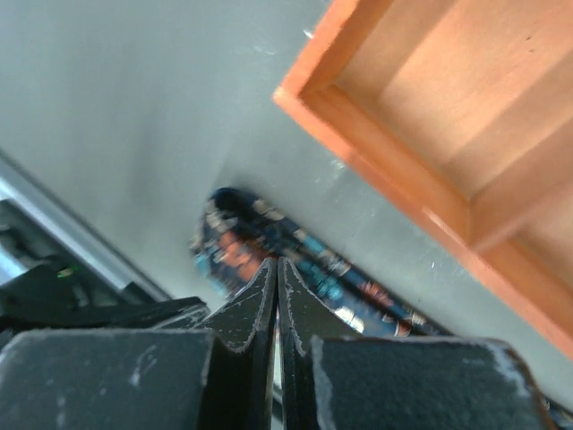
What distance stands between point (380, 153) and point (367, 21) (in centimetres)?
4.8

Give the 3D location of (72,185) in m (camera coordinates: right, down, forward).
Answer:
(-0.173, -0.026, 0.282)

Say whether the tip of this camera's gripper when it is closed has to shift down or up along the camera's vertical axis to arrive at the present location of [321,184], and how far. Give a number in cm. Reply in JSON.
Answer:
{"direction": "up", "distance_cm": 3.8}

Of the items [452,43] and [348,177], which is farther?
[348,177]

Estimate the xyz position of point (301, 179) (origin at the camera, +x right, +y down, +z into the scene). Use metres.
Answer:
(0.008, -0.021, 0.193)

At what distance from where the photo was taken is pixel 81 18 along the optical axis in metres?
0.207

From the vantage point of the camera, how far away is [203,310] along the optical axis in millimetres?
237

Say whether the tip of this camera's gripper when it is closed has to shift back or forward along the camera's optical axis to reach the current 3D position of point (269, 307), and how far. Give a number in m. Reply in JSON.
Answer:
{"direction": "back", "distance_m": 0.057}

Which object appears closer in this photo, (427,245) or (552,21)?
(552,21)

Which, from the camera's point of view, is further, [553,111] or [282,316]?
[553,111]

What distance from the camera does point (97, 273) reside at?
0.322m

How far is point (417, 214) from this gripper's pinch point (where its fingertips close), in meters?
0.060

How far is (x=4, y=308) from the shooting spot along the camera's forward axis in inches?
6.35

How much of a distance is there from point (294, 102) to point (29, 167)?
0.282 meters

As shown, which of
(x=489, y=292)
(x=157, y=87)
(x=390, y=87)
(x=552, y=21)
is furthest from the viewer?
(x=157, y=87)

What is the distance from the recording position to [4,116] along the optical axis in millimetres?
281

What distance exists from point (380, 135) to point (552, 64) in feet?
0.211

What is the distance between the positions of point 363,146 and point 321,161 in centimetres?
5.5

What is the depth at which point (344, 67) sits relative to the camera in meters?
0.154

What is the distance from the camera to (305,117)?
0.125 metres

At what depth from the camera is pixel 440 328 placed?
0.194 m

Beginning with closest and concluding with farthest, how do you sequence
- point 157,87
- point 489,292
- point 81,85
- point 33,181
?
point 489,292 → point 157,87 → point 81,85 → point 33,181

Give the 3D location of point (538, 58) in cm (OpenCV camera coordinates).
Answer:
(9.2, -5.8, 12.6)

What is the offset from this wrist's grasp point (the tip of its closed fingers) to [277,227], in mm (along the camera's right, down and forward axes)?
(-2, -15, 58)

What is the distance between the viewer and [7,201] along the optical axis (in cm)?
33.1

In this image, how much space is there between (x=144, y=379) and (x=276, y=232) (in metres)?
0.176

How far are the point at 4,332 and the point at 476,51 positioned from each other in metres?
0.233
